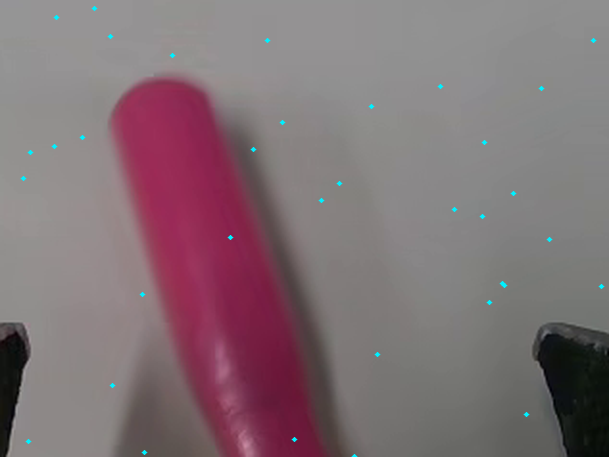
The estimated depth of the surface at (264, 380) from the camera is 4 inches.
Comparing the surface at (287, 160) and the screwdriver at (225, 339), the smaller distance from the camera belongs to the screwdriver at (225, 339).
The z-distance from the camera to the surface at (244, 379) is 4 inches.
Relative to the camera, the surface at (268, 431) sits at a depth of 4 inches.
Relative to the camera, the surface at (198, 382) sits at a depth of 5 inches.
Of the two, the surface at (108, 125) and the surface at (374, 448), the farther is the surface at (108, 125).
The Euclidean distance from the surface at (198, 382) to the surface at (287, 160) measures 2 inches.
